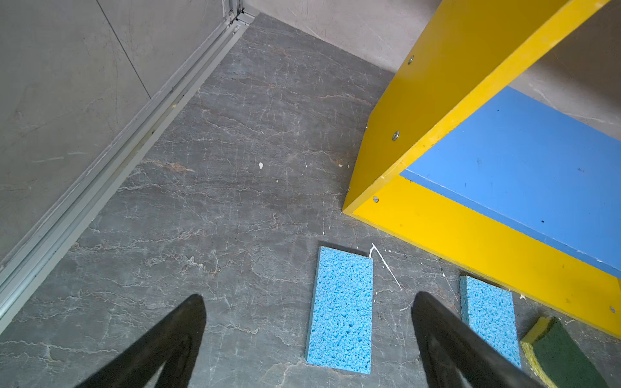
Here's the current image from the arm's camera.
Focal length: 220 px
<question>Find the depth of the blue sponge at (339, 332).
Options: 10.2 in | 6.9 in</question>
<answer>10.2 in</answer>
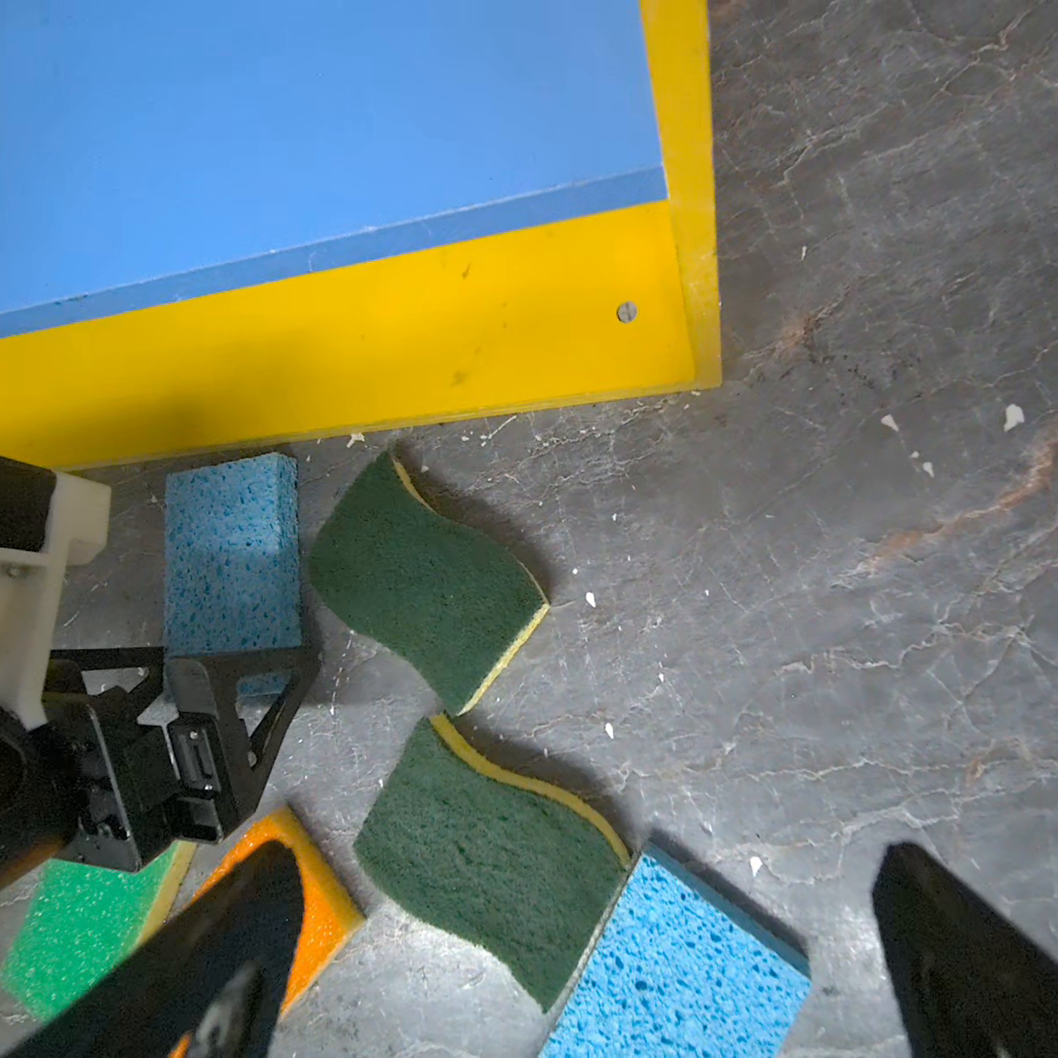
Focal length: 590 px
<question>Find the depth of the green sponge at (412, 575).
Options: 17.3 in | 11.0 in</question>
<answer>11.0 in</answer>
